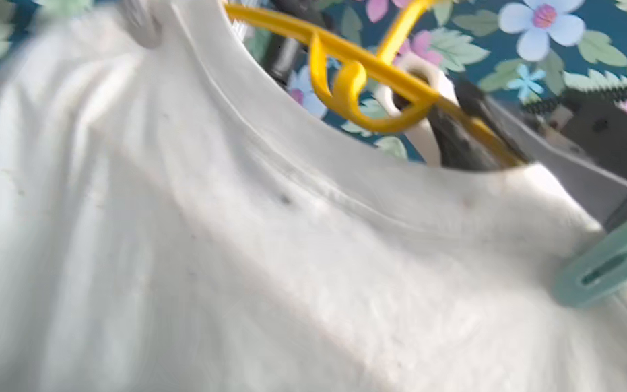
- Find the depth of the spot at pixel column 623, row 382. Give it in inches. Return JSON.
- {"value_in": 5.8}
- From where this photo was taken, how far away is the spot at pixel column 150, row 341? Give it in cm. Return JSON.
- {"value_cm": 20.8}
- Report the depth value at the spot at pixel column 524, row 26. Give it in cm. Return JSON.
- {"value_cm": 50.4}
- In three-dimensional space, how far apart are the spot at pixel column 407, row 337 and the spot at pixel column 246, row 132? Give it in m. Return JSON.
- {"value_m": 0.108}
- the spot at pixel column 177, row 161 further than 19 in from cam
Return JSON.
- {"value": false}
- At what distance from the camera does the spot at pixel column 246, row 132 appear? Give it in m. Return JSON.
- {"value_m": 0.206}
